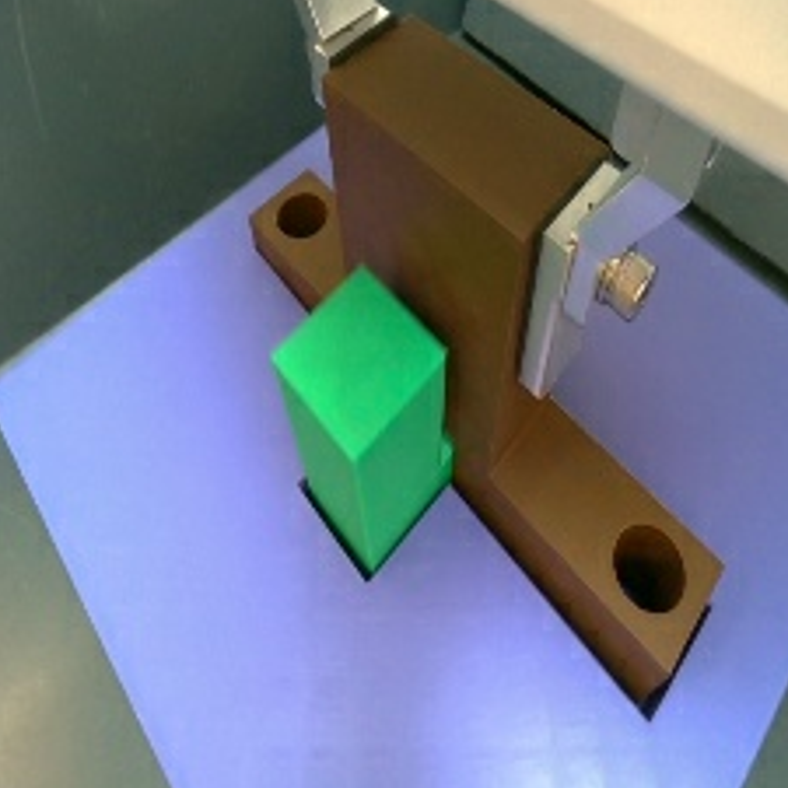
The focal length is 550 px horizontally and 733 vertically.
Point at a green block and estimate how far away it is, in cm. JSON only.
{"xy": [362, 383], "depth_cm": 12.6}
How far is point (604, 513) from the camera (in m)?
0.154
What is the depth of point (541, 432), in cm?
16.4
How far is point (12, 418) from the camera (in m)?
0.182
